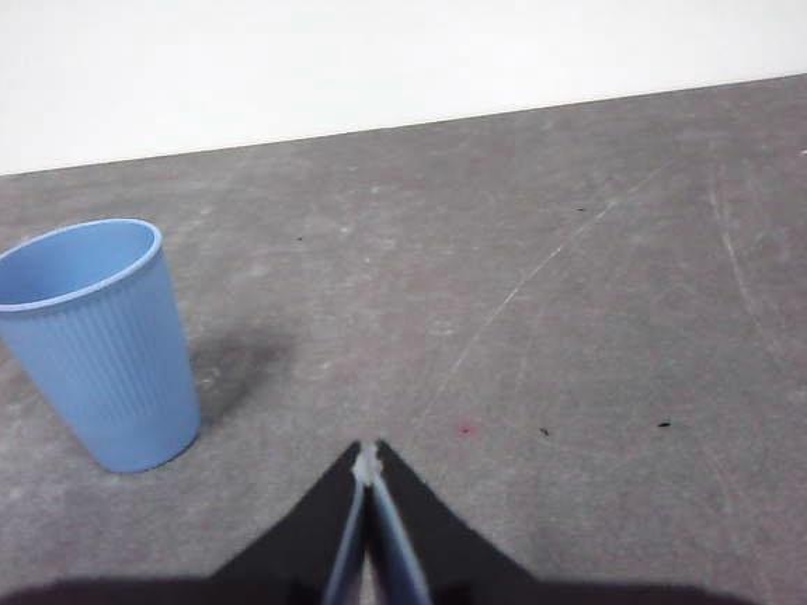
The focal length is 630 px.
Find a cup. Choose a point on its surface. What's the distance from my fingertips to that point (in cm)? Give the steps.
Where the fingertips would meet: at (368, 457), depth ≈ 13.4 cm
Cup: at (79, 301), depth ≈ 25.1 cm
Forward = object depth - fingertip depth = 25.1 - 13.4 = 11.7 cm
Right of the fingertips ≈ -11.5 cm
Down from the fingertips ≈ -3.9 cm
Distance = √(forward² + right² + down²) = √(11.7² + (-11.5)² + (-3.9)²) = 16.9 cm
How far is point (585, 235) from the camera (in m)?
0.442
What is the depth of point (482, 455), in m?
0.288
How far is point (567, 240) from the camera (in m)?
0.440
